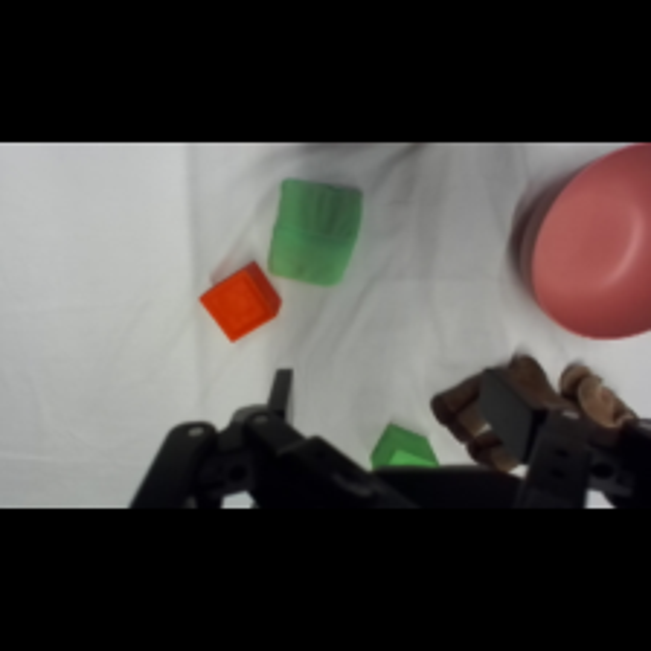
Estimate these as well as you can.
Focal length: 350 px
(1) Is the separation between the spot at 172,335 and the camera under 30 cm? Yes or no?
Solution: No
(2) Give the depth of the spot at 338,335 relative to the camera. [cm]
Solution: 40.4
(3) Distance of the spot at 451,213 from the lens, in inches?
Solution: 14.2
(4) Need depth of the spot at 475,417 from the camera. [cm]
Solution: 39.9
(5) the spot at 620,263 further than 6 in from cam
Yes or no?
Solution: Yes
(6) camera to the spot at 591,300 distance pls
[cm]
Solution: 37.2
